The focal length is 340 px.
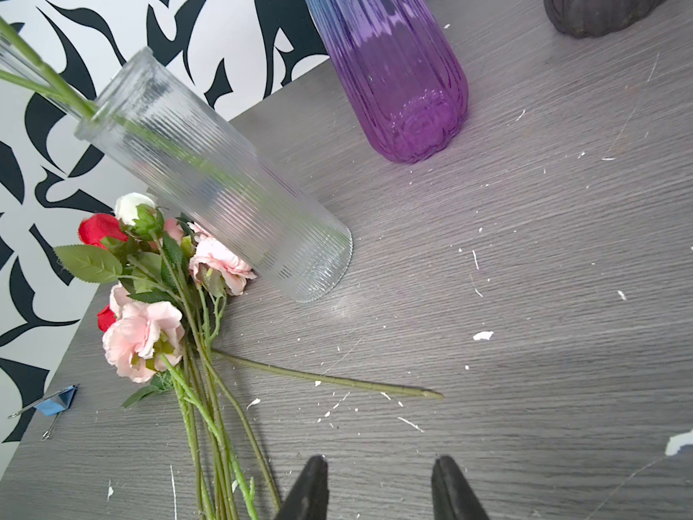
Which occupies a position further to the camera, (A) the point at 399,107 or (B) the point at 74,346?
(B) the point at 74,346

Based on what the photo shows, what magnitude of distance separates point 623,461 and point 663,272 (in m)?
0.099

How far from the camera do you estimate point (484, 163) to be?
0.952 ft

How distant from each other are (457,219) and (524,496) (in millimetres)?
186

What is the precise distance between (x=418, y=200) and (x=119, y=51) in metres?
0.708

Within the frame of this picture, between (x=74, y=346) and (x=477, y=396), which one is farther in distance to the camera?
(x=74, y=346)

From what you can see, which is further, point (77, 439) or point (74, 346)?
point (74, 346)

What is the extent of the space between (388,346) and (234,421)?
16.5 centimetres

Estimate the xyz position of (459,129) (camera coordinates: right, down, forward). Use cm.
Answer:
(10.9, -11.6, 32.2)

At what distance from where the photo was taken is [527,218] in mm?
241

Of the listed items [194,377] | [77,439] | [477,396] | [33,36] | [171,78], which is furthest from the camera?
[33,36]

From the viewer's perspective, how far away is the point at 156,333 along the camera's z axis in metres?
0.350

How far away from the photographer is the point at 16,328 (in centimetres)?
67.1

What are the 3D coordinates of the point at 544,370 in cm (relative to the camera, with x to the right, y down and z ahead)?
(11.6, 6.1, 18.7)

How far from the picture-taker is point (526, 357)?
0.645 ft

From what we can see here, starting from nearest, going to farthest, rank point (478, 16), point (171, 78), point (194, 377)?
point (171, 78) < point (194, 377) < point (478, 16)

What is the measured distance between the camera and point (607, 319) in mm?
180

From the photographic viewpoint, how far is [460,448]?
19.5 cm

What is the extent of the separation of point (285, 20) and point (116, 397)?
0.597 meters

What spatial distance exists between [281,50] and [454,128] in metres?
0.463

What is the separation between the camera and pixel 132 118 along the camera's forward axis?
0.222 m

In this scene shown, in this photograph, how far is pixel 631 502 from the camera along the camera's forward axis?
0.459 feet

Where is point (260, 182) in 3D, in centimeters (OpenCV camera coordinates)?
(-6.4, -5.4, 27.3)
